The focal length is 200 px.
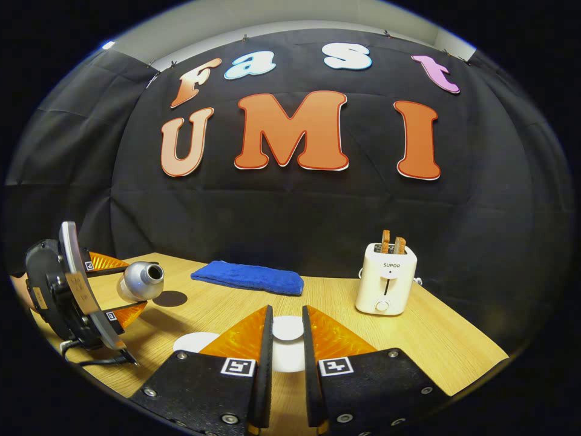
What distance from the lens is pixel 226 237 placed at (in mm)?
727

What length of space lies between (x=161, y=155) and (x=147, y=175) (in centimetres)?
15.7

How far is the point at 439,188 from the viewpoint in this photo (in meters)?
0.467

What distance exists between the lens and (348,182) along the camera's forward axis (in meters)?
0.579

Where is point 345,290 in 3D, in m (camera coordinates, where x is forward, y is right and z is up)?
(0.560, 0.177, -0.261)

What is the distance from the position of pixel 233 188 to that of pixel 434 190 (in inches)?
27.11

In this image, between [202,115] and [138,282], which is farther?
[202,115]

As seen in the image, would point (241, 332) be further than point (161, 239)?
No

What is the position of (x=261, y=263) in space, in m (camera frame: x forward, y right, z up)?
(0.715, -0.111, -0.194)

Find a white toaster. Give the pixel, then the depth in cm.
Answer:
(386, 280), 36.2 cm

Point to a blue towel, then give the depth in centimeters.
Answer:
(249, 277), 61.0 centimeters

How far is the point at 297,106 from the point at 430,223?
2.044 ft

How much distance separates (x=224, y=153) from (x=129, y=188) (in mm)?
691

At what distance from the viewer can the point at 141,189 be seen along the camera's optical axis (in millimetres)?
817

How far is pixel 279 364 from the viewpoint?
80 mm

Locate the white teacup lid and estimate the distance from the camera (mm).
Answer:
(288, 328), 113 mm

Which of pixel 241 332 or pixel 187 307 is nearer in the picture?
pixel 241 332

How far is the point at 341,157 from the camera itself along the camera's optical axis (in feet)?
1.864

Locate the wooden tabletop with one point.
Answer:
(440, 339)

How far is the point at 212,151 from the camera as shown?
2.265 ft

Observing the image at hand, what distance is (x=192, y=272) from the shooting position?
65.1 centimetres
